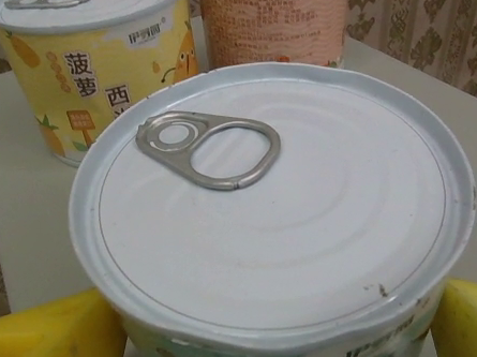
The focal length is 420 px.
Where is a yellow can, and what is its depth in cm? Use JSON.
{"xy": [97, 35], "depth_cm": 13.8}
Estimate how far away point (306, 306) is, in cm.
6.0
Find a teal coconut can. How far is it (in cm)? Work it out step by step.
Position in the image: (272, 214)
Edge pixels: (71, 235), (470, 235)
Size in pixels = 470 - 71 = 399 px
Real size ≈ 6.5 cm
Depth = focal length * real size / size in pixels = 420 * 6.5 / 399 = 6.8 cm
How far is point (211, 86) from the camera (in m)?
0.10
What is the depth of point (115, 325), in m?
0.09
